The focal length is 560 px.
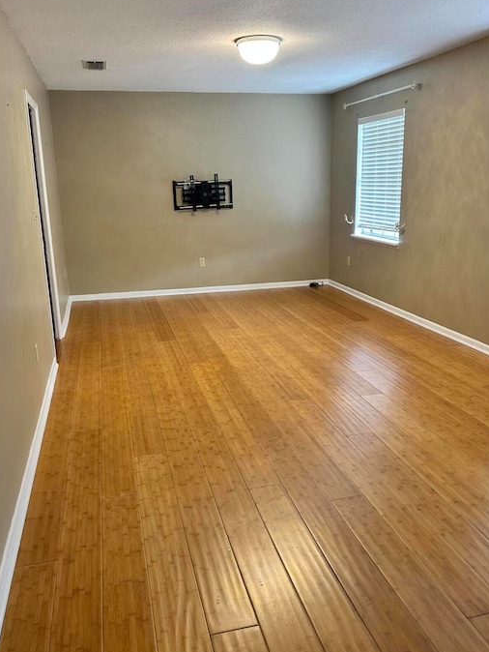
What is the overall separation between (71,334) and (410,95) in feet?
12.8

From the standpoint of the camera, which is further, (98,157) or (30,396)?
(98,157)

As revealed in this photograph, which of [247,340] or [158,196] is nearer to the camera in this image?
[247,340]

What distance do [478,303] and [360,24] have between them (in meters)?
2.30

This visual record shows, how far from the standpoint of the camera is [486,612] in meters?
1.84

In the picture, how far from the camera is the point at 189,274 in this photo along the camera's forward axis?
280 inches

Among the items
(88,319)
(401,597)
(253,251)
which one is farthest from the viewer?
(253,251)

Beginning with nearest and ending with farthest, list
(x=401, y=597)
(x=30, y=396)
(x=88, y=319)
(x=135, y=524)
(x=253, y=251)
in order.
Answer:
1. (x=401, y=597)
2. (x=135, y=524)
3. (x=30, y=396)
4. (x=88, y=319)
5. (x=253, y=251)

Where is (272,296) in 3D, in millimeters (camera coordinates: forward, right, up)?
(6930, 341, 365)

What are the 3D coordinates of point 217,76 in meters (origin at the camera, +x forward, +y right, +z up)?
(5.60, -0.26, 2.49)

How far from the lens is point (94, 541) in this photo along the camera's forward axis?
2.27 meters

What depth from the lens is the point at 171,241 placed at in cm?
696

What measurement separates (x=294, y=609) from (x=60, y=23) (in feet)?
11.7

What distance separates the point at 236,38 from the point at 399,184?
2.35m

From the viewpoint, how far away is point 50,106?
624 cm

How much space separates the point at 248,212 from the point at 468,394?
4185 millimetres

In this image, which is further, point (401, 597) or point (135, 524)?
point (135, 524)

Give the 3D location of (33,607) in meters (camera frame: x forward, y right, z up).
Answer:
(1.93, -0.72, -0.95)

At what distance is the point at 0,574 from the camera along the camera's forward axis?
196 cm

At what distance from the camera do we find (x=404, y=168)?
544 centimetres

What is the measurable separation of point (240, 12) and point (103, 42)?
3.94 feet

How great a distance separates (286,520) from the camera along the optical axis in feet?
7.77

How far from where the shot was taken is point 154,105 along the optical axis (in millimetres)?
6540
